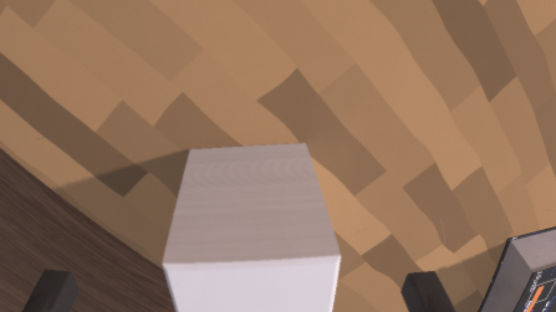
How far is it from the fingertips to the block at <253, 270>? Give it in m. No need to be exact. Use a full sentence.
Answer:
The distance from the fingertips to the block at <253, 270> is 0.04 m.
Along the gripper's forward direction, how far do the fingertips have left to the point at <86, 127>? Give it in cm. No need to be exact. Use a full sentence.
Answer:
Only counting the approach direction, the point at <86, 127> is forward of the fingertip plane by 4 cm.
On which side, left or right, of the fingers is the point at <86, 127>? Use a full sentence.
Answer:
For alignment with the point at <86, 127>, the direction of travel is left.
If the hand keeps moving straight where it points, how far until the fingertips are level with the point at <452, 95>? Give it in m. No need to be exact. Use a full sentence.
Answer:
Only counting the approach direction, the point at <452, 95> is forward of the fingertip plane by 0.04 m.
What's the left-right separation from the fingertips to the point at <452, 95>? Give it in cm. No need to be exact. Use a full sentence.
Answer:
The left-right offset of the point at <452, 95> with respect to the end effector is 8 cm right.
